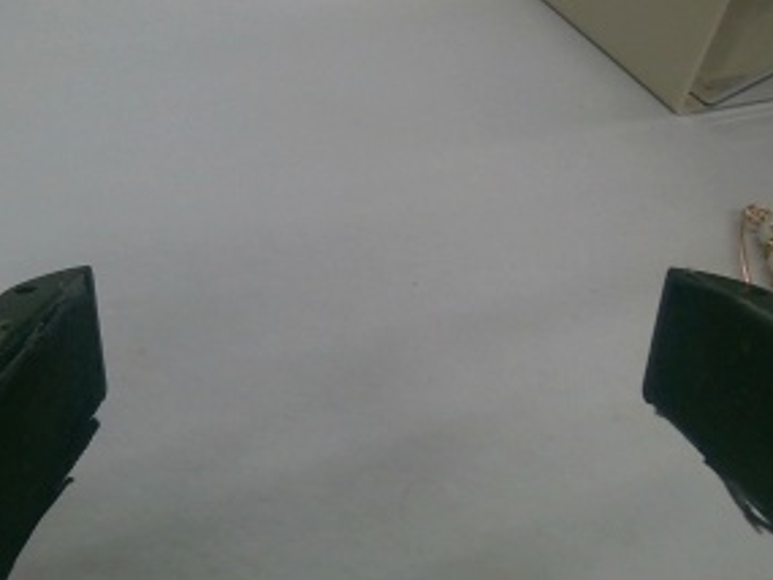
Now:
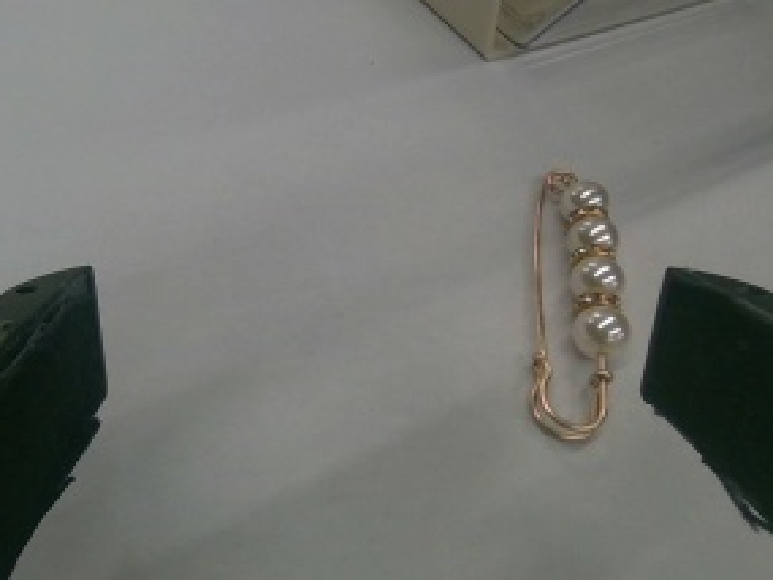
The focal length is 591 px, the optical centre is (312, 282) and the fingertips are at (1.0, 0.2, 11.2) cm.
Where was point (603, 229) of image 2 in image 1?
out of view
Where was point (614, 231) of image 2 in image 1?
out of view
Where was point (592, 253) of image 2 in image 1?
out of view
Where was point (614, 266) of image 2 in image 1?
out of view
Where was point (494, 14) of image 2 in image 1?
[691, 77]
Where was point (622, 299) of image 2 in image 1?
out of view
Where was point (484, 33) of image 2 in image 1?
[677, 92]
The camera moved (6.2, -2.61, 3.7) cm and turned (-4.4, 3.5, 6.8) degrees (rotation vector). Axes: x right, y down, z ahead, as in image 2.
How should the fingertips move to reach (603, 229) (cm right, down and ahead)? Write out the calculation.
In image 1: out of view, so can't triangulate
Depth by eye ≈ 14.3 cm
Right of the camera = (x - centre x) * depth / focal length = (603 - 312) * 14.3 / 591 = 7.0 cm
Down from the camera = (y - centre y) * depth / focal length = (229 - 282) * 14.3 / 591 = -1.3 cm
Offset = (right, down, depth) - fingertips = (7.0, -1.3, 14.3) - (1.0, 0.2, 11.2) = (6.0, -1.5, 3.1) cm
Between the fingers? no
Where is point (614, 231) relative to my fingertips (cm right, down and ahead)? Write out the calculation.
In image 1: out of view, so can't triangulate
Depth by eye ≈ 14.3 cm
Right of the camera = (x - centre x) * depth / focal length = (614 - 312) * 14.3 / 591 = 7.3 cm
Down from the camera = (y - centre y) * depth / focal length = (231 - 282) * 14.3 / 591 = -1.2 cm
Offset = (right, down, depth) - fingertips = (7.3, -1.2, 14.3) - (1.0, 0.2, 11.2) = (6.3, -1.4, 3.1) cm
Between the fingers? no
